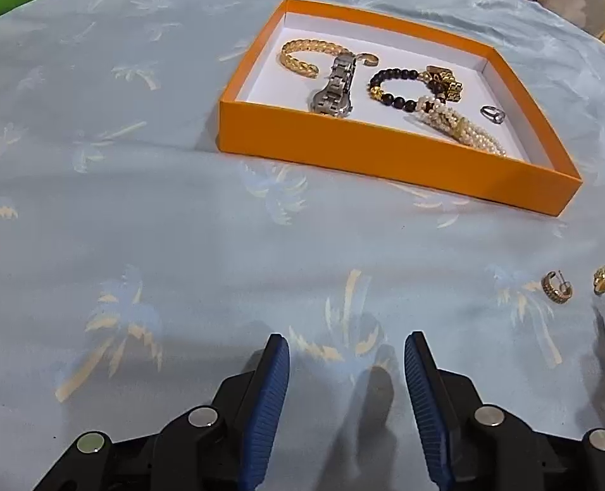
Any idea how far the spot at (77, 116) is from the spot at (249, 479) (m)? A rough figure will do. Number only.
0.23
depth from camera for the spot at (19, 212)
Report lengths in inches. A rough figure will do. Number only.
6
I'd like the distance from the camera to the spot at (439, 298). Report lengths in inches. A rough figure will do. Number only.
6
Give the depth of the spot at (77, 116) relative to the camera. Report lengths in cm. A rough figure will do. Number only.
21
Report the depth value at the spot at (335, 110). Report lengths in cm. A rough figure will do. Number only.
22
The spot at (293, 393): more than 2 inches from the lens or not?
Yes.
